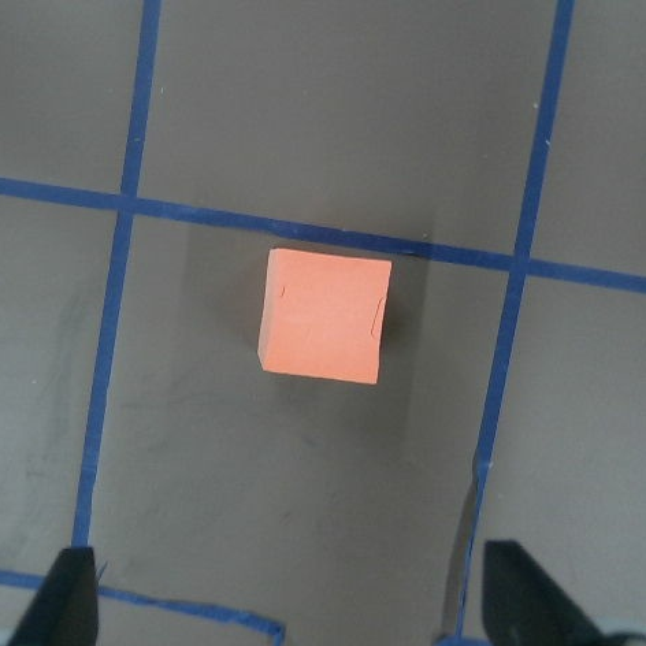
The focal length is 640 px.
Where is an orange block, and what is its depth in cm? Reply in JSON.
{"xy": [326, 315], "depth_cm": 31.8}
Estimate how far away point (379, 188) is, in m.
0.37
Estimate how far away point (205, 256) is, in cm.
37.3
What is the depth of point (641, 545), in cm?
39.3
